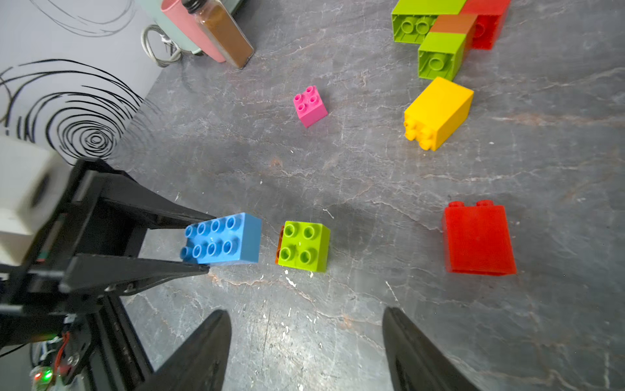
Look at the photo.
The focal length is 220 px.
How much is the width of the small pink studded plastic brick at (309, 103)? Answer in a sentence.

Edge to edge, the small pink studded plastic brick at (309, 103) spans 3.1 cm.

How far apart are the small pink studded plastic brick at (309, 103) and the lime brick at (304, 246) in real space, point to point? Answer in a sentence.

The lime brick at (304, 246) lies at a distance from the small pink studded plastic brick at (309, 103) of about 16.7 cm.

